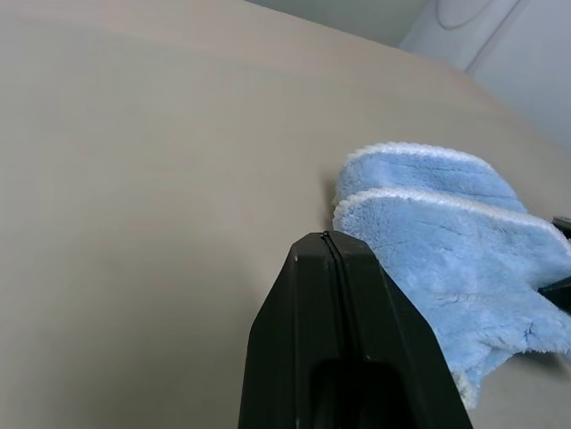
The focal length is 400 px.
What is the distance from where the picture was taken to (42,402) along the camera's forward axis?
127 millimetres

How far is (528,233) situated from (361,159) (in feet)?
0.350

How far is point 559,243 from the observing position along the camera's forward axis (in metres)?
0.239

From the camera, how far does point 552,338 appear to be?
196mm

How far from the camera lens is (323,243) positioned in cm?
8.4

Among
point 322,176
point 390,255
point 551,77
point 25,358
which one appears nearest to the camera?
point 25,358

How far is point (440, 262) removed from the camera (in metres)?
0.198

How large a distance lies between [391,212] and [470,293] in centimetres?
5.5

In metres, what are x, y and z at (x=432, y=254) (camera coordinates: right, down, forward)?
(0.073, 0.020, 0.199)

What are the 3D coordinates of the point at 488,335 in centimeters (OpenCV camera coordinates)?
(9.1, 5.5, 18.0)

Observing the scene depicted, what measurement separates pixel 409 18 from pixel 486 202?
815 millimetres

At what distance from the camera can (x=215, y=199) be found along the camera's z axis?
0.223m

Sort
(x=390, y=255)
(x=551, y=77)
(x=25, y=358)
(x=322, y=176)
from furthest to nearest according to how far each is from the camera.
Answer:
(x=551, y=77) > (x=322, y=176) > (x=390, y=255) > (x=25, y=358)

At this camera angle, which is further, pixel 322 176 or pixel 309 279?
pixel 322 176

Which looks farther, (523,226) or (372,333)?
(523,226)

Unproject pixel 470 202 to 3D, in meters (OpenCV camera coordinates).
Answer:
(0.106, -0.007, 0.230)

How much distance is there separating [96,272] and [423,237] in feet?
0.502

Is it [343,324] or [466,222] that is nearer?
[343,324]

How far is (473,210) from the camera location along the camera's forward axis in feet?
0.738

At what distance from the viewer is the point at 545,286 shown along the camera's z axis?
22.9 centimetres

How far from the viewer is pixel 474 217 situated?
22.4 cm

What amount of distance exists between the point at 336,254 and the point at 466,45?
99.7 centimetres

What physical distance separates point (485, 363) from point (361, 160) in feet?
0.419
